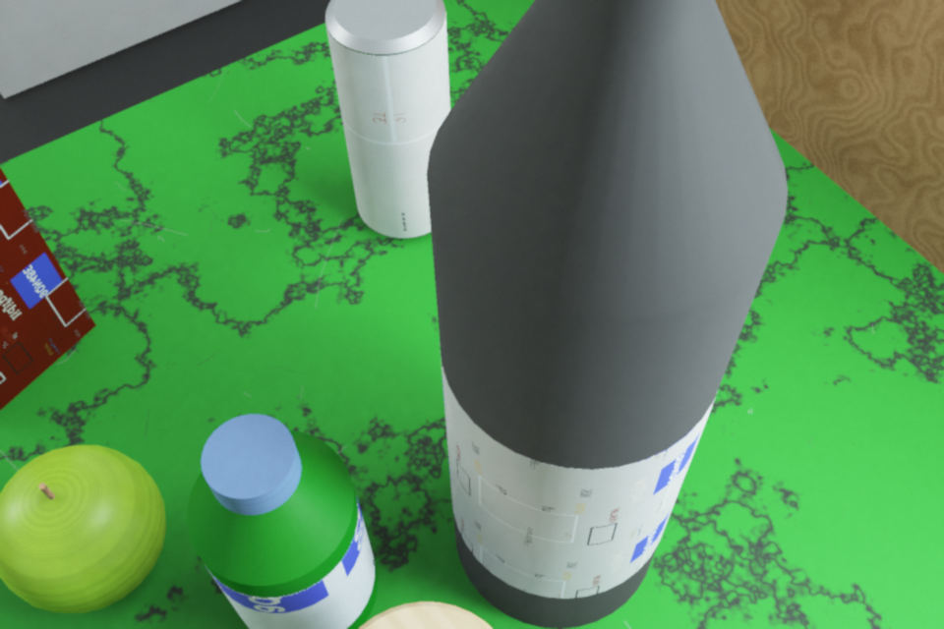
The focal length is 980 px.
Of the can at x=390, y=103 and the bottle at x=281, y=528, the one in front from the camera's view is the bottle.
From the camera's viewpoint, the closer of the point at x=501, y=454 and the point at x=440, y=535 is the point at x=501, y=454.
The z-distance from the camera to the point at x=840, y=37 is 49.0 centimeters.
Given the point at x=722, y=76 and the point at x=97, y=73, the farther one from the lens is the point at x=97, y=73.
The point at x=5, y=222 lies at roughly 41.6 centimeters from the camera.
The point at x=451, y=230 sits 22.8 centimeters from the camera.
